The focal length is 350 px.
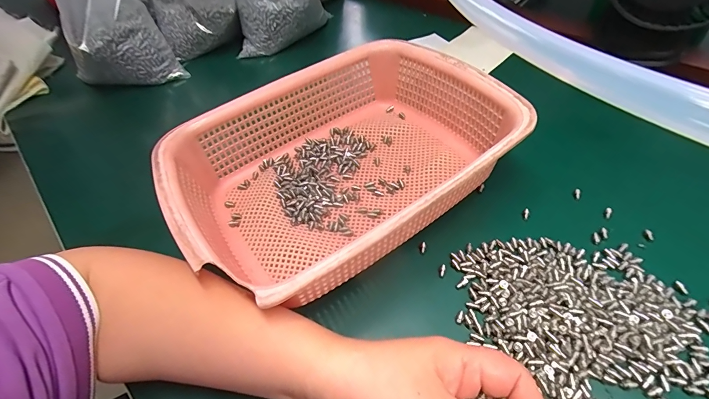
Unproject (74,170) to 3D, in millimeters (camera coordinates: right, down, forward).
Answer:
(-591, -62, 742)

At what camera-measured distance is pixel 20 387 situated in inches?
7.16

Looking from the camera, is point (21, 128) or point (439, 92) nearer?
point (439, 92)

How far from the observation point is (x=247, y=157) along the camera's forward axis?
1.244 ft

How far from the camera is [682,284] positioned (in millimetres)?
263

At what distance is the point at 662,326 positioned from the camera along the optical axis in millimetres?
242

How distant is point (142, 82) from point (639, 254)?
2.144ft

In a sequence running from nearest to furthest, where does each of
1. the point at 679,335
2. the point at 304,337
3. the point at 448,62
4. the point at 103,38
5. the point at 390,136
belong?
the point at 304,337 → the point at 679,335 → the point at 448,62 → the point at 390,136 → the point at 103,38

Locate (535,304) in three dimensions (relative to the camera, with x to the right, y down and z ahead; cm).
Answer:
(13.4, 7.8, 26.1)

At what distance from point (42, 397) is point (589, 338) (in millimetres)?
334

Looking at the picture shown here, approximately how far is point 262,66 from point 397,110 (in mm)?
275

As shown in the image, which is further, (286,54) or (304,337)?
(286,54)

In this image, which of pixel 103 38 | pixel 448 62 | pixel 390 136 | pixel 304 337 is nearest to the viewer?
pixel 304 337

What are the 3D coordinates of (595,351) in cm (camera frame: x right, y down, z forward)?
(16.2, 10.2, 23.7)

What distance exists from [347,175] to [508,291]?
7.32 inches

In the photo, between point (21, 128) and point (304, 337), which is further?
point (21, 128)

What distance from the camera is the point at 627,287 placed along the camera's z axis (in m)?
0.26

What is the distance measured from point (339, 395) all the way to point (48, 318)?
175 mm

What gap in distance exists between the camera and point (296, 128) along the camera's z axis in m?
0.40

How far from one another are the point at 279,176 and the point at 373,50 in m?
0.17

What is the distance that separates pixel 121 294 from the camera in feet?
0.77

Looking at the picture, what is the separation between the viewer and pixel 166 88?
0.56 metres

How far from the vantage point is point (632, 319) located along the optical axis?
0.25m
